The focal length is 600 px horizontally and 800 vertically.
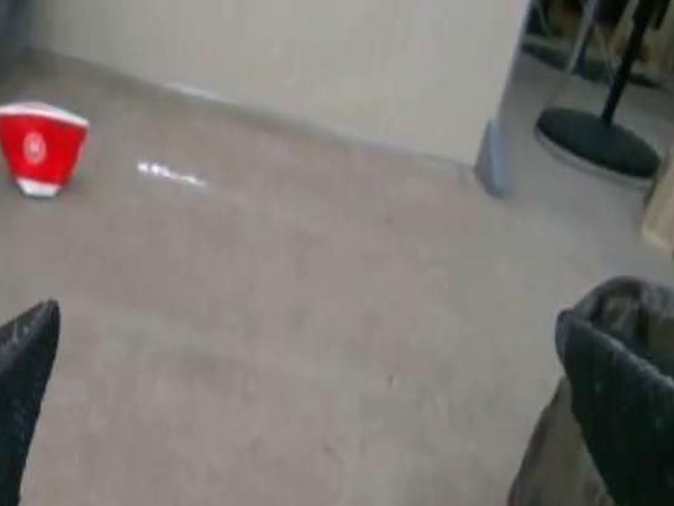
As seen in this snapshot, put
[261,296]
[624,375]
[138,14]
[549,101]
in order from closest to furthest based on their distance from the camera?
[624,375]
[261,296]
[138,14]
[549,101]

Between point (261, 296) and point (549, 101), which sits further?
point (549, 101)

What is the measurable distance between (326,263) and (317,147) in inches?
17.92

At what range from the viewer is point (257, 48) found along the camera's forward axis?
1535 millimetres

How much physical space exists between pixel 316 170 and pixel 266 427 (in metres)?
0.72

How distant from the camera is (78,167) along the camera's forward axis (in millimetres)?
1090

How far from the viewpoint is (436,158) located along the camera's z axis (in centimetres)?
166.7

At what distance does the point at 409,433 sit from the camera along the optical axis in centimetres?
82.1

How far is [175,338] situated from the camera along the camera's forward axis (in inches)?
32.01

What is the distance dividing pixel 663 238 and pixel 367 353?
1.03m

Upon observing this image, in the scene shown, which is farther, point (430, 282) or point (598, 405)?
point (430, 282)

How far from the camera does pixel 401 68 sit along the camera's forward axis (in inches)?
62.35

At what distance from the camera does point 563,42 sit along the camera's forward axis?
345.1cm

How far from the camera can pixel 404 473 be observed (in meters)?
0.76

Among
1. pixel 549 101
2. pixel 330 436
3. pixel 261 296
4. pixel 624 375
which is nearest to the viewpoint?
pixel 624 375

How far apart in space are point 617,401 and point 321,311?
2.863ft

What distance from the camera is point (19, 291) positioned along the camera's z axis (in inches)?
30.64

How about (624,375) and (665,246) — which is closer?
(624,375)

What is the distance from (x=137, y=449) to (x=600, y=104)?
2552 mm

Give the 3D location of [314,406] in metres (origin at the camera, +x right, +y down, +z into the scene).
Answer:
(-0.031, 0.153, 0.799)

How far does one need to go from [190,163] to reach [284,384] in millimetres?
551

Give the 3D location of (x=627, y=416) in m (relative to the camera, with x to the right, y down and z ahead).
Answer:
(0.046, 0.020, 0.105)

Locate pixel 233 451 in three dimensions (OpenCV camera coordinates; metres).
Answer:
(-0.120, 0.175, 0.693)
